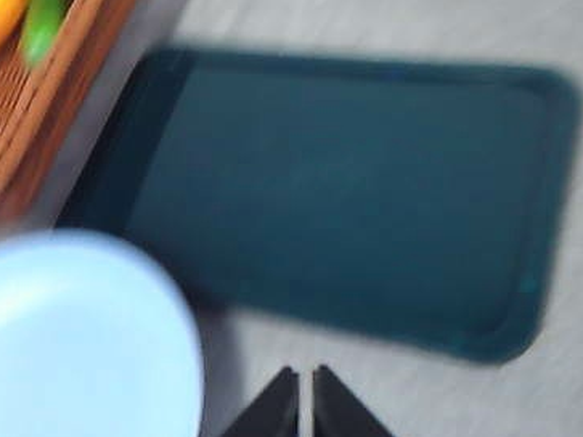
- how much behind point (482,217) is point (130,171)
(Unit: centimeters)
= 8.1
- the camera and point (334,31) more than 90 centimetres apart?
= no
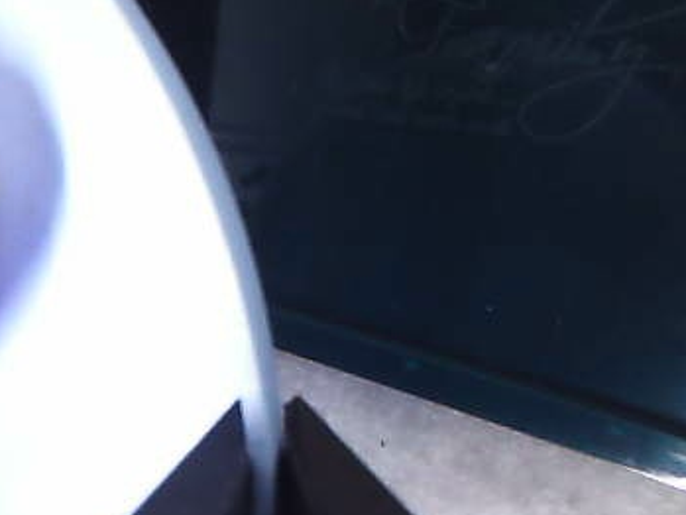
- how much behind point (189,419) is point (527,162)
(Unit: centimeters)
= 7.6
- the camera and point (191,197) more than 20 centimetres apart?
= no
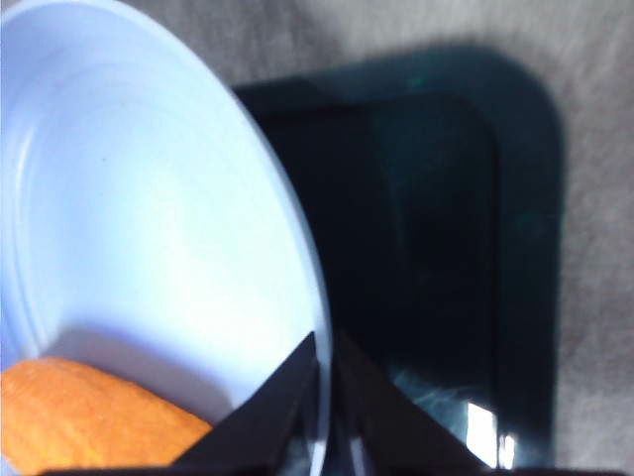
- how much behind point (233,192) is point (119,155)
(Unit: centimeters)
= 3.3
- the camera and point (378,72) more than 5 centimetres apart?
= yes
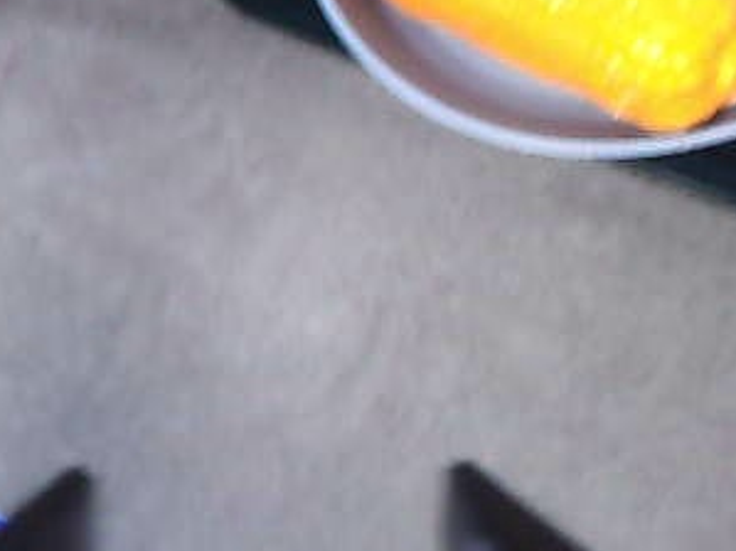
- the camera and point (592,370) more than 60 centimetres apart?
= no
